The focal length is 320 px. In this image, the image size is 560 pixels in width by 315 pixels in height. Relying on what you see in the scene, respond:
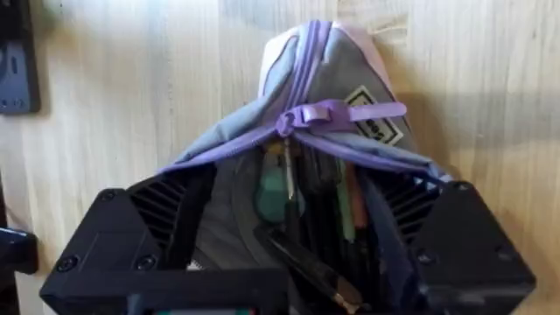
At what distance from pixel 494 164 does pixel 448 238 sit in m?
0.094

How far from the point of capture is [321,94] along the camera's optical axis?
0.192 m

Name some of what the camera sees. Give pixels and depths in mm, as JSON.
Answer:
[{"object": "bag", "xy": [319, 131], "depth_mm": 178}]

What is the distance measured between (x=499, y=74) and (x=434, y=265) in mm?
136

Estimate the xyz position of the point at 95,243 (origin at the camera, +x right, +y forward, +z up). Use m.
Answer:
(-0.084, 0.143, -0.041)

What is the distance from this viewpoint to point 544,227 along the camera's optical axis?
0.658 feet

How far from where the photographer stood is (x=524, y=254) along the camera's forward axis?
206mm

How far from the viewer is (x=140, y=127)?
28.6 cm

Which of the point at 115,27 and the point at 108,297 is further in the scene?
the point at 115,27

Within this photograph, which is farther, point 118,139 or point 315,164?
point 118,139

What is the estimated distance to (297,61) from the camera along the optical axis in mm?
192

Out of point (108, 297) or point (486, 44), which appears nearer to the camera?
point (108, 297)

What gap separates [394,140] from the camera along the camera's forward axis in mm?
187

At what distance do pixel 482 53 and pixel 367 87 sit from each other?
0.249ft

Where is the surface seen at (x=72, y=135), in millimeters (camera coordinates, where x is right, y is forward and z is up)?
(-206, 311, 17)

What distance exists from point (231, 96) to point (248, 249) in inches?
4.67

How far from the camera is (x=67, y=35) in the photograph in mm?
297

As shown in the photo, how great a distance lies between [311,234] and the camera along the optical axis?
20.7cm
